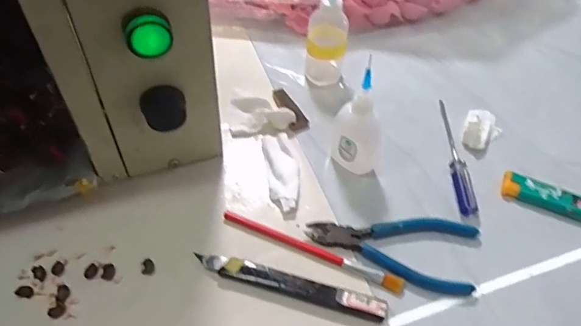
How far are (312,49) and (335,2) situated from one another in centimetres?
5.2

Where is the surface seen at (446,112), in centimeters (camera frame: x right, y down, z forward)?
(14.9, -4.8, 45.4)

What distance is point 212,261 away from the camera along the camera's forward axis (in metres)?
0.353

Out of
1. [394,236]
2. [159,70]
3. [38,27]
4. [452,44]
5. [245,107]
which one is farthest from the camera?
[452,44]

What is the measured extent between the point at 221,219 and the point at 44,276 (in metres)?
0.134

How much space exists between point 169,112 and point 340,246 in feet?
0.529

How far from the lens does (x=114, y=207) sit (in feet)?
1.258

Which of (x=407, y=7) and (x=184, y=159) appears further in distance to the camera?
(x=407, y=7)

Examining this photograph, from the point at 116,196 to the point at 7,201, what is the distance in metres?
0.079

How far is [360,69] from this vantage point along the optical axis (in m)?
0.494

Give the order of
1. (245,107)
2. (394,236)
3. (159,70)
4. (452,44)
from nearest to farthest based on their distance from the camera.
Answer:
(159,70), (394,236), (245,107), (452,44)

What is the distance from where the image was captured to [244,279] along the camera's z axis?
349 mm

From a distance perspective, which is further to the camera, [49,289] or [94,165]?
[94,165]

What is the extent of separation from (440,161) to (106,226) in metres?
0.283

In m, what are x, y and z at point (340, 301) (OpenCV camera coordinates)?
(0.035, 0.097, 0.333)

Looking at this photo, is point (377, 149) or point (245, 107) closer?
point (377, 149)

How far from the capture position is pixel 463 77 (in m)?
0.498

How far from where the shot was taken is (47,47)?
0.952 feet

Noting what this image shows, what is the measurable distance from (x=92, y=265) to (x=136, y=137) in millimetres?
99

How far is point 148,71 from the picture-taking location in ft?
1.078

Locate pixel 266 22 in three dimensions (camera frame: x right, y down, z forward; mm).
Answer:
(-26, -153, 521)

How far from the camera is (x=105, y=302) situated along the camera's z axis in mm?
337

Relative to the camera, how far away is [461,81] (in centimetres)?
49.3
